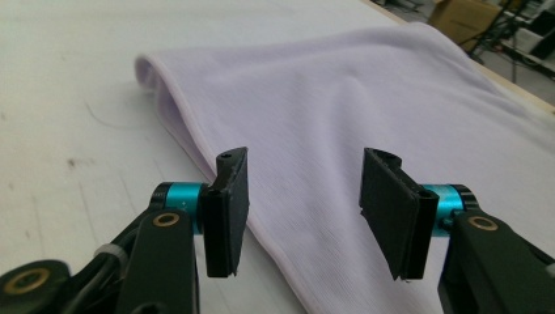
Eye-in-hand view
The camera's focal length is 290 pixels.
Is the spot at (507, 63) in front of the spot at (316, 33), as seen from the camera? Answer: No.
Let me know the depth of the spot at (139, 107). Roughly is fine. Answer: Approximately 200 millimeters.
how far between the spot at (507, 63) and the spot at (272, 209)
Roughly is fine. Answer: Approximately 3128 millimeters.
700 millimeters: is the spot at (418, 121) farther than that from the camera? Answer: No.
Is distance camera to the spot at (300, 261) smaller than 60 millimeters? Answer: No.
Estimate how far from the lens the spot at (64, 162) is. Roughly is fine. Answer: Approximately 157 millimeters.
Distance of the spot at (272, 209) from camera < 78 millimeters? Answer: No.
